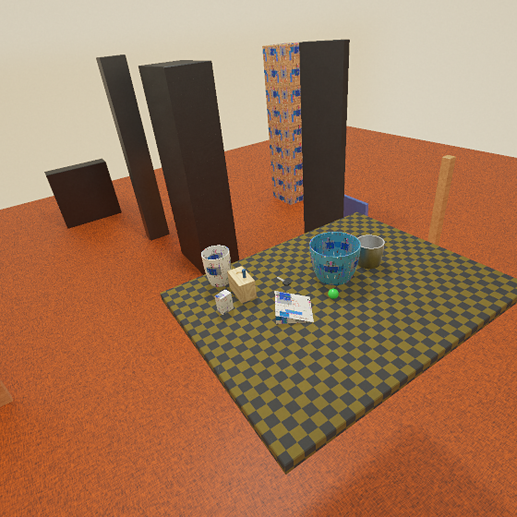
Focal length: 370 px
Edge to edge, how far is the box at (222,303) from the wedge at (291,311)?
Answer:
11.5 cm.
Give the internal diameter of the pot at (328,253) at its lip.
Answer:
13.7 cm.
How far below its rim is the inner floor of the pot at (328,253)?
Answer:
10.4 cm.
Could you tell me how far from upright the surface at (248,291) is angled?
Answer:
0 deg.
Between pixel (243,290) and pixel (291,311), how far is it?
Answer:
14.6 cm.
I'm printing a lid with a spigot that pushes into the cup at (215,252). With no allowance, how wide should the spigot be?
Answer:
7.9 cm.
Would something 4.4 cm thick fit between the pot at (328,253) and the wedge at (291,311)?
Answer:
Yes.
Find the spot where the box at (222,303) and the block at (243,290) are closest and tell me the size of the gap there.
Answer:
2.9 cm.
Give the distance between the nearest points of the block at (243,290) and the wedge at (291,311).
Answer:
5.3 cm.
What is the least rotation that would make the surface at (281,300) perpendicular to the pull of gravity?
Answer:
16 deg.
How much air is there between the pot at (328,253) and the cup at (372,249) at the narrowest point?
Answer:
1.4 cm.
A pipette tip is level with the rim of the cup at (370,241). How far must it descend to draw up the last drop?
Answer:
7.0 cm.
